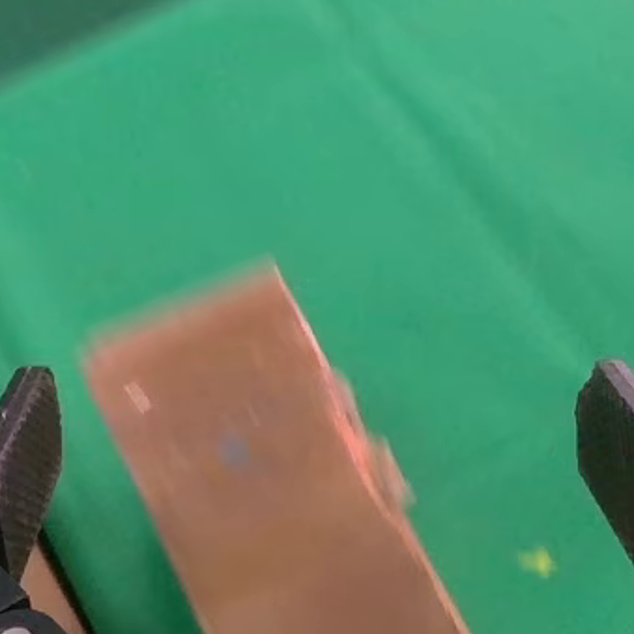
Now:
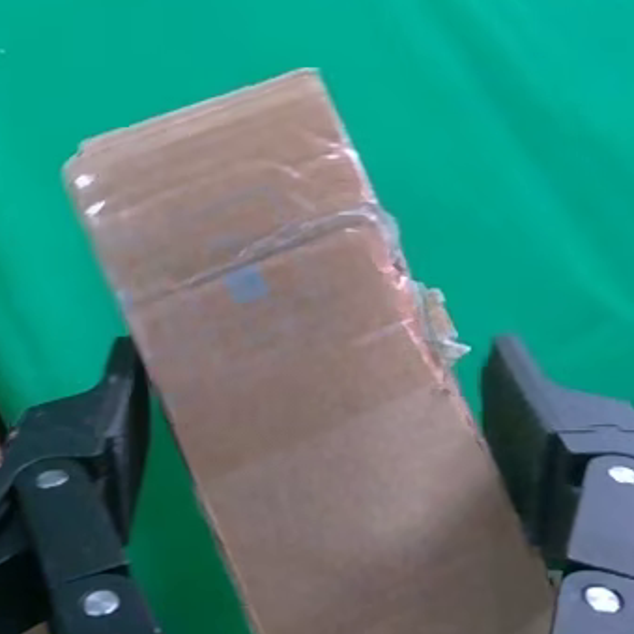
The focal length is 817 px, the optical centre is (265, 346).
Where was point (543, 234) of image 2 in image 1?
[526, 321]
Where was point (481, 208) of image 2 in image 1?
[468, 299]
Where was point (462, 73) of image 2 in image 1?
[445, 177]
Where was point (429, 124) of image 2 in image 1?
[416, 224]
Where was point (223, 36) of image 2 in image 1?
[226, 153]
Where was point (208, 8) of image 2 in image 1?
[212, 129]
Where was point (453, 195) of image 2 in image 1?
[441, 288]
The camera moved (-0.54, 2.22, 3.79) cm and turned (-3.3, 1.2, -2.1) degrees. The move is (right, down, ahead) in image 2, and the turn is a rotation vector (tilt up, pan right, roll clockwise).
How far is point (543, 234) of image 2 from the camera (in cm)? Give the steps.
Same point in image 1: (526, 321)
Lens distortion: small
Corrected for the turn = (526, 321) rotated by (3.3, -1.2, 2.1) degrees = (510, 283)
Parallax in y = 283 - 234 = 49 px
Pixels from centre = 283 - 346 = -63 px
Depth = (focal length * move down - pixels from centre * move ahead) / parallax = (817 * 2.22 - (-63) * 3.79) / 49 = (1813.74 - (-238.77)) / 49 = 2052.51 / 49 = 41.9 cm
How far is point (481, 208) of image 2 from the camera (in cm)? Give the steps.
Same point in image 1: (468, 299)
Lens distortion: small
Corrected for the turn = (468, 299) rotated by (3.3, -1.2, 2.1) degrees = (453, 259)
Parallax in y = 259 - 208 = 51 px
Pixels from centre = 259 - 346 = -87 px
Depth = (focal length * move down - pixels from centre * move ahead) / parallax = (817 * 2.22 - (-87) * 3.79) / 51 = (1813.74 - (-329.73)) / 51 = 2143.47 / 51 = 42.0 cm
